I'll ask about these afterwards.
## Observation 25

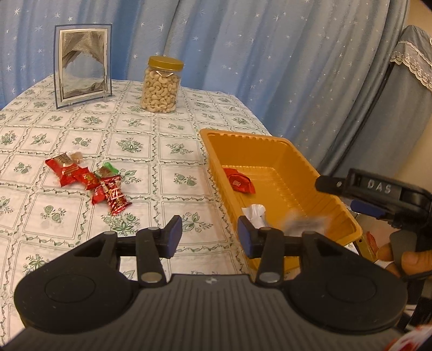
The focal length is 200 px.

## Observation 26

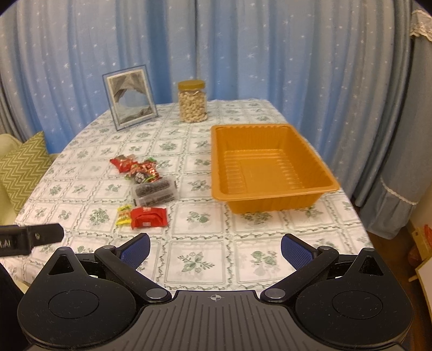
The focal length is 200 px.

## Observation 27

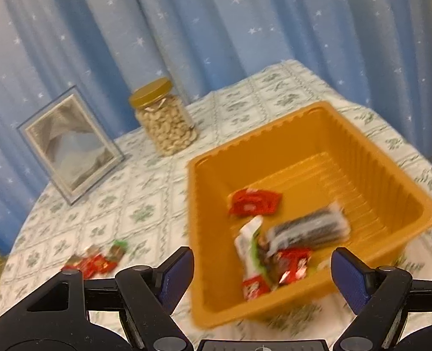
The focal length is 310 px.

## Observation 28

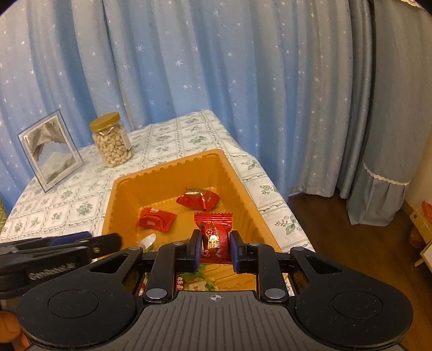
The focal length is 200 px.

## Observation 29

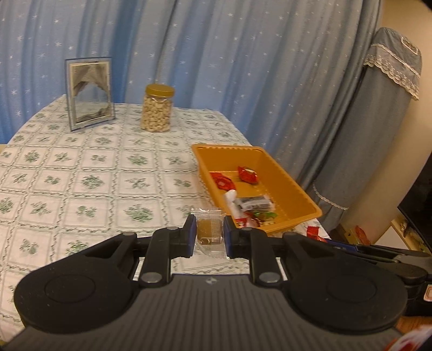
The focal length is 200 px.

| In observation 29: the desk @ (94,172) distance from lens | 400 mm |
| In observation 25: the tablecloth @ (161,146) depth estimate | 390 mm |
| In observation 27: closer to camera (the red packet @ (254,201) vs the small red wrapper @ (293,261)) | the small red wrapper |
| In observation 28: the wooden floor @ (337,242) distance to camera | 1016 mm |
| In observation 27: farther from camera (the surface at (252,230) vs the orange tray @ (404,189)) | the surface at (252,230) |
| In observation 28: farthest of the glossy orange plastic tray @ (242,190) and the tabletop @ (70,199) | the tabletop |
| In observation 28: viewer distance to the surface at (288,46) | 684 mm |
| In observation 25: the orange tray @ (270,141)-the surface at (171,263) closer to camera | the surface at (171,263) |
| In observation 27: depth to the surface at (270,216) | 384 mm |
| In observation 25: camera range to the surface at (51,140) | 308 mm |
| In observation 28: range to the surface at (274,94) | 776 mm |
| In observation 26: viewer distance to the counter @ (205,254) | 292 mm |
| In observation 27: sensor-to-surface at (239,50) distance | 851 mm |
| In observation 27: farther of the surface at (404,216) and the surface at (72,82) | the surface at (72,82) |
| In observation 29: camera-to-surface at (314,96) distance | 1148 mm |
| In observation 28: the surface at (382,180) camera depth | 829 mm |
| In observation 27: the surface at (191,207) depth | 364 mm |
